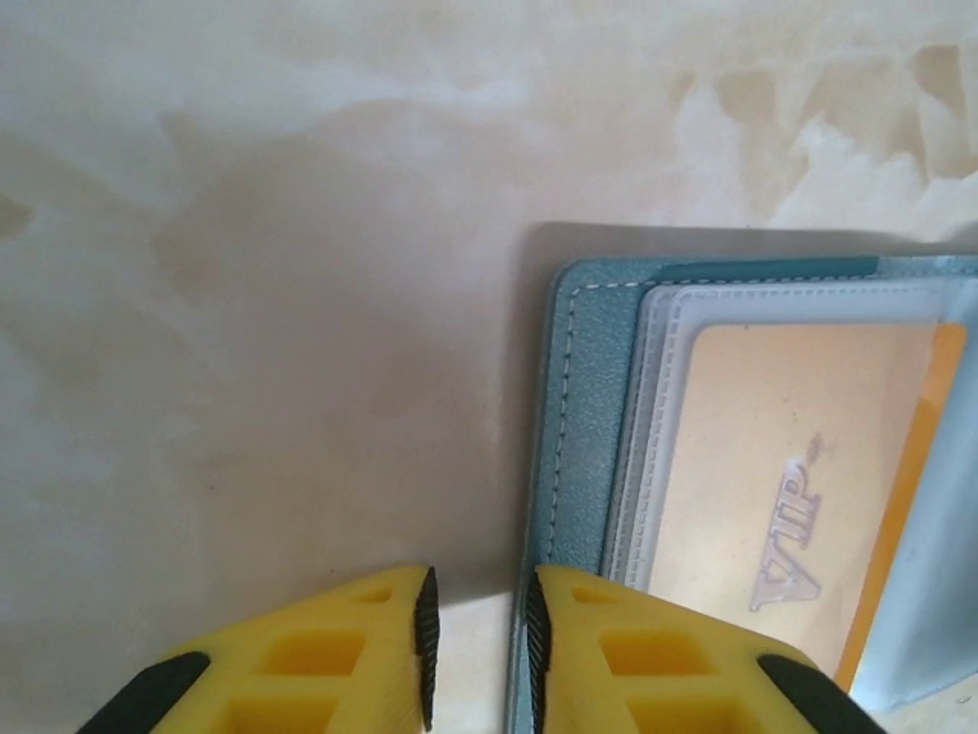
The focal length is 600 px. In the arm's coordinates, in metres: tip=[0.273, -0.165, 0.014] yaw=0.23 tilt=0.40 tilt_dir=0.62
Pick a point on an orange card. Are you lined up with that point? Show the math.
Orange card: at (795, 490)
Spot straight below the gripper: (479, 583)
Gap right in the picture ~ 0.051 m
Gap up in the picture ~ 0.013 m
Picture right, in the arm's axes = (cos(yaw), sin(yaw)) = (cos(0.23), sin(0.23)) = (0.974, 0.228)
Picture up, in the arm's axes = (-sin(yaw), cos(yaw)) = (-0.228, 0.974)
Move = gap right * picture right + gap up * picture up = 0.051 * (0.974, 0.228) + 0.013 * (-0.228, 0.974) = (0.047, 0.024) m
New position = tip + move = (0.273, -0.165) + (0.047, 0.024) = (0.320, -0.141) m
Distance to move = sqrt(0.047**2 + 0.024**2) = 0.053 m
Lined up (within 0.02 m)? 0.053 >= 0.02, so no
